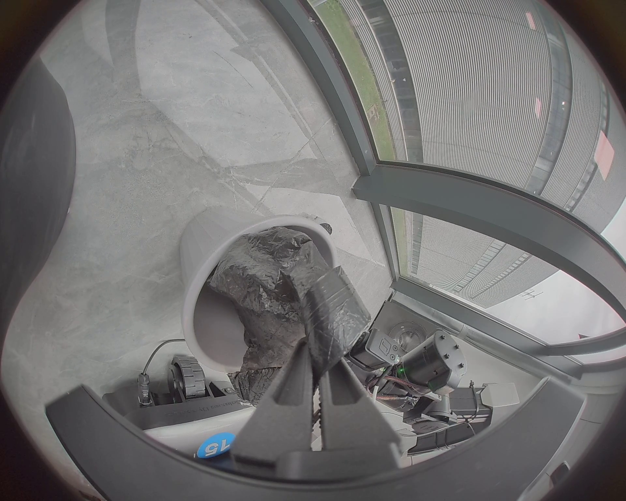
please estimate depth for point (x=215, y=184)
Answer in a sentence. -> Along the camera's viewing axis, point (x=215, y=184) is 0.298 metres out.
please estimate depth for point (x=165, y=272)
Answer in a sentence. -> Along the camera's viewing axis, point (x=165, y=272) is 0.276 metres out.
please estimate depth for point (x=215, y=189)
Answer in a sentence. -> Along the camera's viewing axis, point (x=215, y=189) is 0.301 metres out.
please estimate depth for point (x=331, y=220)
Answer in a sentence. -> Along the camera's viewing axis, point (x=331, y=220) is 0.603 metres out.
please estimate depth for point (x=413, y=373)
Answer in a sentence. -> Along the camera's viewing axis, point (x=413, y=373) is 0.140 metres out.
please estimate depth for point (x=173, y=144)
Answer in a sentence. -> Along the camera's viewing axis, point (x=173, y=144) is 0.211 metres out.
